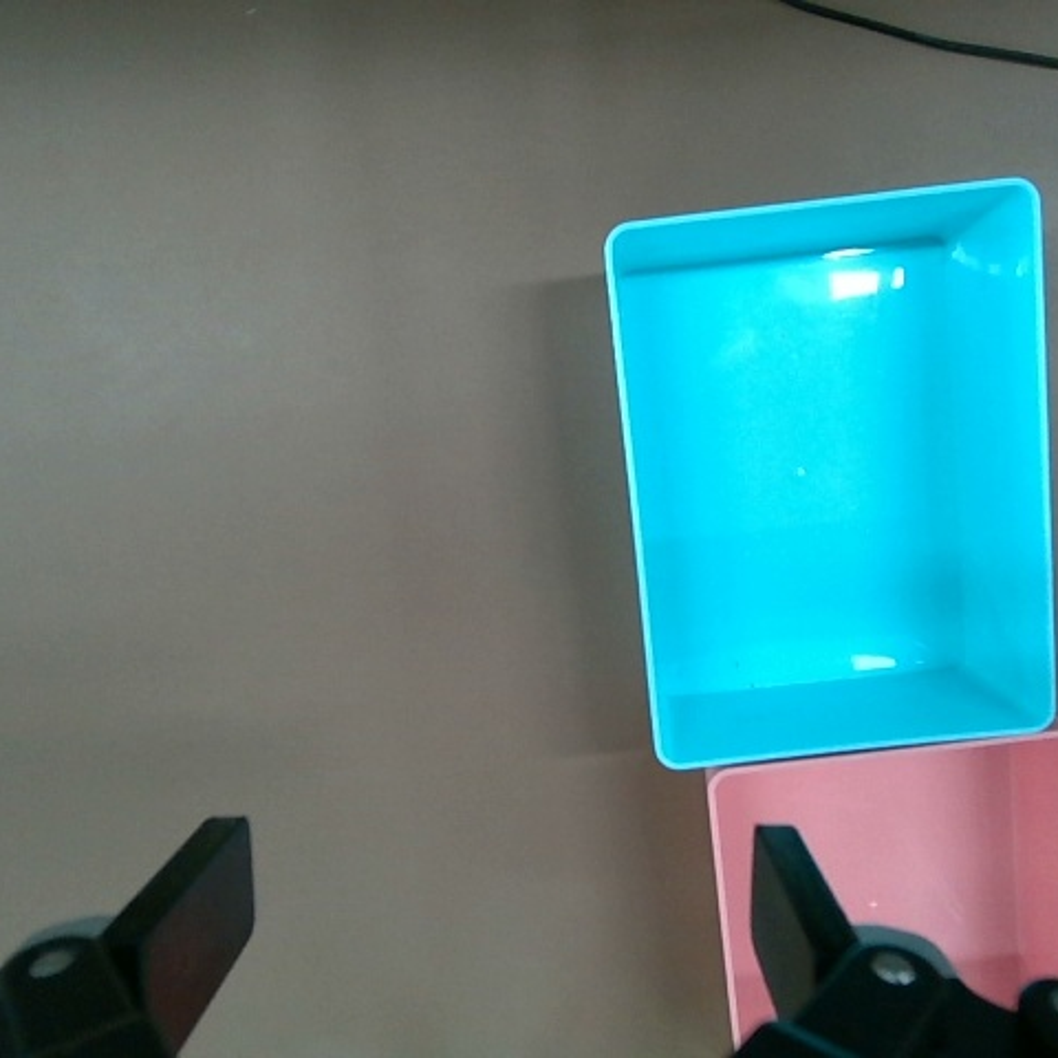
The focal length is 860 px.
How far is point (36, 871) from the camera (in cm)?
63.7
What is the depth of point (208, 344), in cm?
58.2
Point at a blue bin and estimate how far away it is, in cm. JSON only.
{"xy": [832, 362], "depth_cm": 57.7}
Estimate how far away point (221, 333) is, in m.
0.581
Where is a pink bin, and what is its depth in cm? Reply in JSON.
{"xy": [968, 847], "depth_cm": 62.2}
